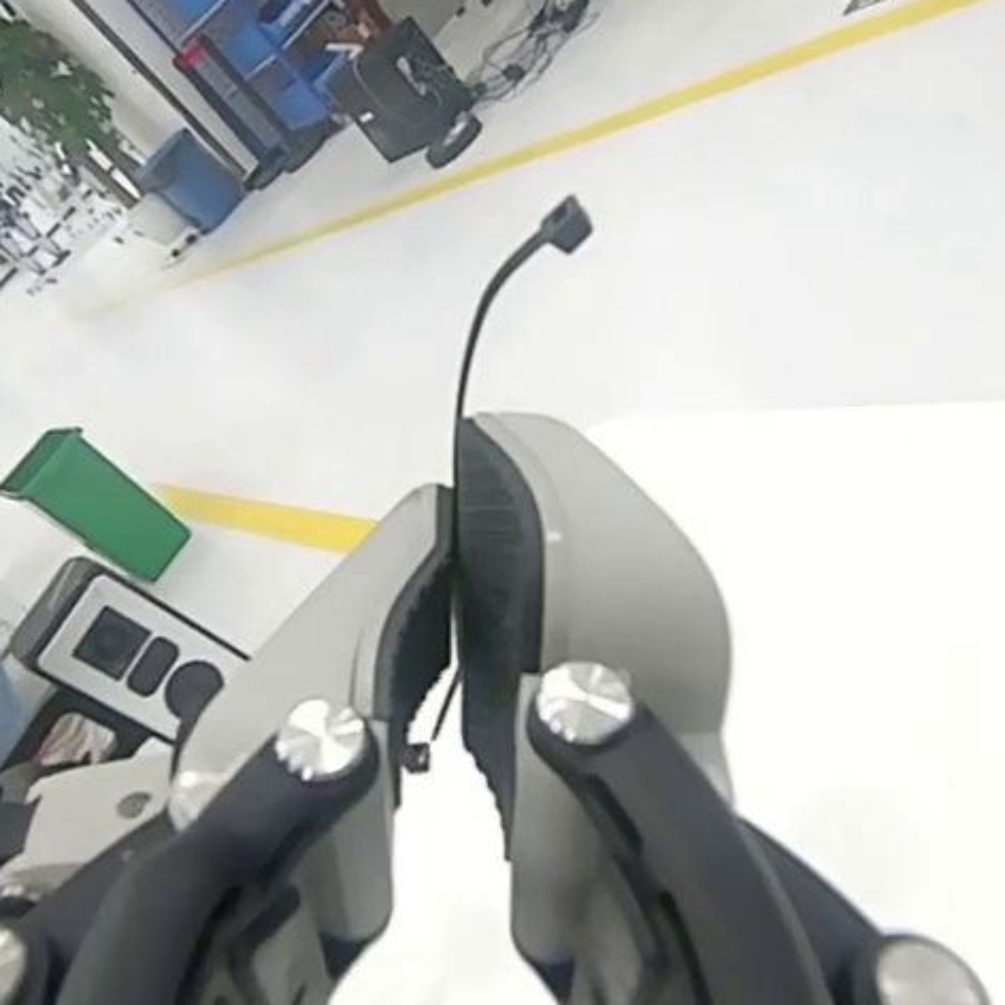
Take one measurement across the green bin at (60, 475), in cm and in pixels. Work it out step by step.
Actual size ≈ 46.7 cm
Edges: (29, 456), (180, 548)
Apparent size = sqrt((180 - 29)^2 + (548 - 456)^2) = 177 px
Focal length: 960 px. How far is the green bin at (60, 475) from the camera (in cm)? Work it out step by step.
Distance from the camera = focal length * actual size / apparent size = 960 * 46.7 / 177 = 253.3 cm
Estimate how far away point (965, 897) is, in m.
0.29
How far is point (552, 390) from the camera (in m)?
2.05
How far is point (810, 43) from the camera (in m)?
2.27
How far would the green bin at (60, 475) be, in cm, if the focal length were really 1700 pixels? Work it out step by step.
Distance from the camera = focal length * actual size / apparent size = 1700 * 46.7 / 177 = 448.5 cm
